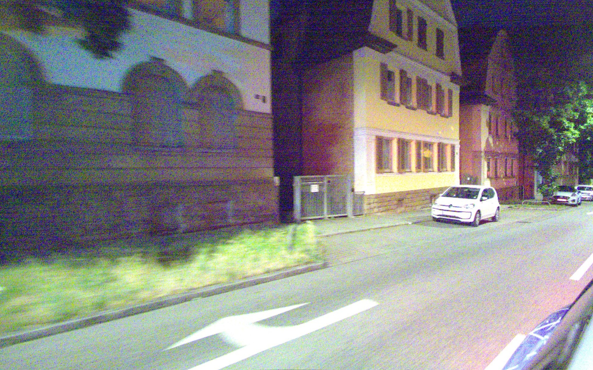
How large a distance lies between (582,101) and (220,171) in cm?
2513

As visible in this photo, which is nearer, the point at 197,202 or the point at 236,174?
the point at 197,202

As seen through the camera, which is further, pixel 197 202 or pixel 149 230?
pixel 197 202

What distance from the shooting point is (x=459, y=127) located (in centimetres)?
1848

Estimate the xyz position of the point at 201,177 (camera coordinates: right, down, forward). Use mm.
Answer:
(-2459, -176, 7955)

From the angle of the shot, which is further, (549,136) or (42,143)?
(549,136)

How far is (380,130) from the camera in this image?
13.2 m

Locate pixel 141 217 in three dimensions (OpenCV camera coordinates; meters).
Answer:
(-3.54, 0.72, 6.98)

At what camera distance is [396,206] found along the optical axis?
14056mm

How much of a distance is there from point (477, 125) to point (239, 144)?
19.3m

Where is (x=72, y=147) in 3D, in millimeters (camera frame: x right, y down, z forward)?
(-4511, -736, 6129)

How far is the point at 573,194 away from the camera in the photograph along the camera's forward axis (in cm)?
2334

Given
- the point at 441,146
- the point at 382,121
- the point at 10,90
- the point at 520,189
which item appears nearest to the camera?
the point at 10,90

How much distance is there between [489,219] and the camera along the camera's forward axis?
525 inches

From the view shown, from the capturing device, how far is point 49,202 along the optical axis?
5.86 meters

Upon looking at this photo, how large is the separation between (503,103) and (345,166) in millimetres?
17846

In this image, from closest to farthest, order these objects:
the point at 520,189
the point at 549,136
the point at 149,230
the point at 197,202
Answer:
1. the point at 149,230
2. the point at 197,202
3. the point at 549,136
4. the point at 520,189

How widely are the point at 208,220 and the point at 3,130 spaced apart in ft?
14.6

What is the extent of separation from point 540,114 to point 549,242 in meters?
16.0

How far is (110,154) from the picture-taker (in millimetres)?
6579

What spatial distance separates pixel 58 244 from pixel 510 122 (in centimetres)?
2990

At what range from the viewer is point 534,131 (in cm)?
2116

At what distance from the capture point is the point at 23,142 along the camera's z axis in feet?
18.4
